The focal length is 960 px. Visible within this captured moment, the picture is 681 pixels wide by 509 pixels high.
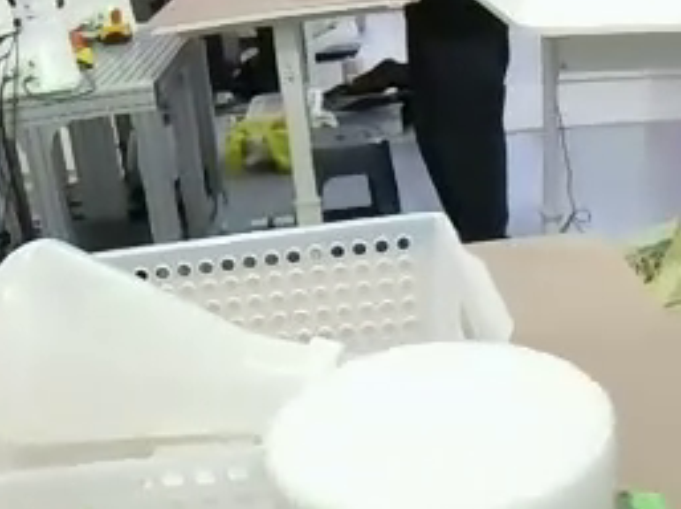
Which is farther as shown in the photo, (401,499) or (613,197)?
(613,197)

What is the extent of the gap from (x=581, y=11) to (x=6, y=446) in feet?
4.30

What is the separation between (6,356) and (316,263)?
0.17 metres

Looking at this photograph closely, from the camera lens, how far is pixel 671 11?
5.052 ft

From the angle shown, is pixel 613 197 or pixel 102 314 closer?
pixel 102 314

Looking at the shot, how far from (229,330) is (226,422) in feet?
0.14

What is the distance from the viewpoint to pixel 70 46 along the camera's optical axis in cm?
214.5

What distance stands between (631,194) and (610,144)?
0.58 meters

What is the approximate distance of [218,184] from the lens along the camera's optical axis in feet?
10.61

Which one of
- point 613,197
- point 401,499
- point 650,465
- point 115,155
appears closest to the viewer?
point 401,499

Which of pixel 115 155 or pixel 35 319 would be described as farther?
pixel 115 155

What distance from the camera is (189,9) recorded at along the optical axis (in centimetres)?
217.8

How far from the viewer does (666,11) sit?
1.54 m

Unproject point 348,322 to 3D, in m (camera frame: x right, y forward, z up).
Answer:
(0.004, 0.517, -0.036)

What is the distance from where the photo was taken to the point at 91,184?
2709 millimetres

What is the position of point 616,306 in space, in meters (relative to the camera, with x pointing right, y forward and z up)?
(0.163, 0.553, -0.029)

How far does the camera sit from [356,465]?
0.412 ft

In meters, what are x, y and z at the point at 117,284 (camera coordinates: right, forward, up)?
(-0.107, 0.453, -0.014)

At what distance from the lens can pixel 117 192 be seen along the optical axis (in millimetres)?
2748

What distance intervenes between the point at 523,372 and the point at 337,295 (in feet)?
1.22

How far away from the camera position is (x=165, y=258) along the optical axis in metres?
0.50

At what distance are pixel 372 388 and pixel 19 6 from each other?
212.8 centimetres

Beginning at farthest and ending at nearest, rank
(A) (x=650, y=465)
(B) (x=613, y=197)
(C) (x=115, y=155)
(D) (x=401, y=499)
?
(B) (x=613, y=197) > (C) (x=115, y=155) > (A) (x=650, y=465) > (D) (x=401, y=499)
